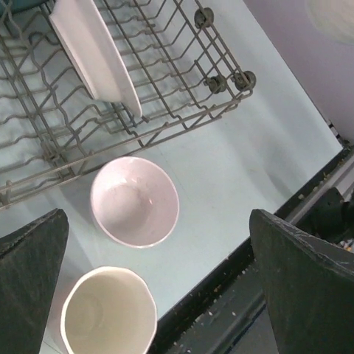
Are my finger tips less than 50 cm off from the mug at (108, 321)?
Yep.
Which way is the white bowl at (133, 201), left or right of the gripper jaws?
Left.
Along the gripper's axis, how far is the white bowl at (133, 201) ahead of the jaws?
16.2 cm.
